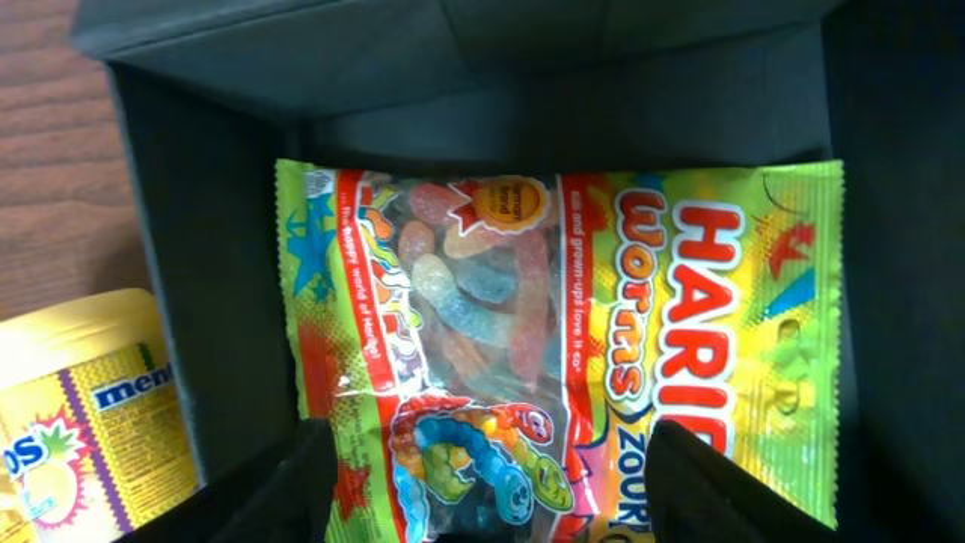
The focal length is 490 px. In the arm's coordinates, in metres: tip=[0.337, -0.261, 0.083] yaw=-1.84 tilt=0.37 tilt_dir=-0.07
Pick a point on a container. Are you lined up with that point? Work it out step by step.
Container: at (98, 462)
Where the gripper would land: (499, 363)
Offset right in the picture ~ -0.124 m
Offset up in the picture ~ -0.032 m
Picture right, in the arm's axes = (cos(yaw), sin(yaw)) = (cos(-1.84), sin(-1.84)) = (-0.266, -0.964)
Picture up, in the arm's axes = (-sin(yaw), cos(yaw)) = (0.964, -0.266)
Move = offset right * picture right + offset up * picture up = -0.124 * (-0.266, -0.964) + (-0.032) * (0.964, -0.266) = (0.002, 0.128) m
Goal = tip + move = (0.337, -0.261) + (0.002, 0.128) = (0.339, -0.133) m
Distance to move = sqrt(0.002**2 + 0.128**2) = 0.128 m
Lined up (within 0.02 m)? 0.128 >= 0.02, so no
